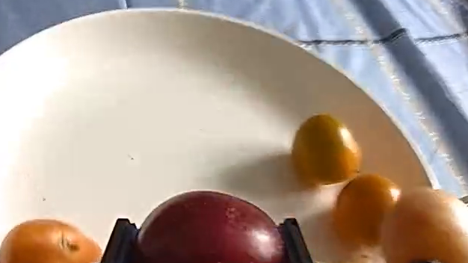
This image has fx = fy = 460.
Question: Supposing the image were spun a quarter turn twice, would the dark red round plum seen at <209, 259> lie to the right or left of the adjacent orange seen at <325, 155>? Answer in JSON.
Answer: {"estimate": "right"}

Question: If a cursor moved straight across the picture from right to left, would it pass the dark red round plum before the adjacent orange seen at <325, 155>? Answer in JSON.
Answer: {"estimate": "no"}

Question: Which direction, right or left, would you tug the plate seen at <109, 114> to get it farther from the middle of the image? Answer in JSON.
Answer: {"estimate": "left"}

Question: A shout from the camera bounces off each object. Which of the dark red round plum or the adjacent orange seen at <325, 155> sends its echo back slower? Answer in JSON.
Answer: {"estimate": "the adjacent orange"}

Question: If this photo were flipped upside down, would the adjacent orange seen at <325, 155> appear above the dark red round plum? Answer in JSON.
Answer: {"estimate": "no"}

Question: Which of the dark red round plum or the adjacent orange seen at <325, 155> would a ball rolled straight from the camera at constant speed take longer to hit, if aimed at each in turn? Answer in JSON.
Answer: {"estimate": "the adjacent orange"}

